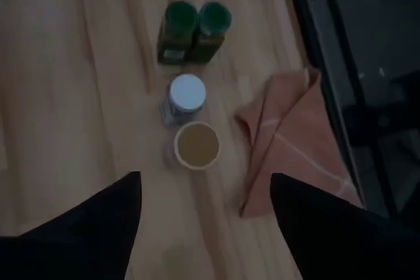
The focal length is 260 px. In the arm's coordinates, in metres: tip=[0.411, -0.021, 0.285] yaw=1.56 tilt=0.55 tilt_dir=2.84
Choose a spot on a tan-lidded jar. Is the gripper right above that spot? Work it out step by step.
Tan-lidded jar: pixel (196, 144)
Where the gripper would land: (158, 180)
Gap right in the image ≈ 0.036 m
Gap up in the image ≈ 0.041 m
Image right, in the arm's axes = (cos(yaw), sin(yaw)) = (cos(1.56), sin(1.56)) = (0.011, 1.000)
Image up, in the arm's axes = (-sin(yaw), cos(yaw)) = (-1.000, 0.011)
Move = gap right · image right + gap up · image up = 0.036 · (0.011, 1.000) + 0.041 · (-1.000, 0.011) = (-0.041, 0.036) m
New position = tip + move = (0.411, -0.021) + (-0.041, 0.036) = (0.370, 0.015) m
Length of the move = √((-0.041)² + 0.036²) = 0.055 m
Lined up (within 0.02 m)? 0.055 ≥ 0.02, so no
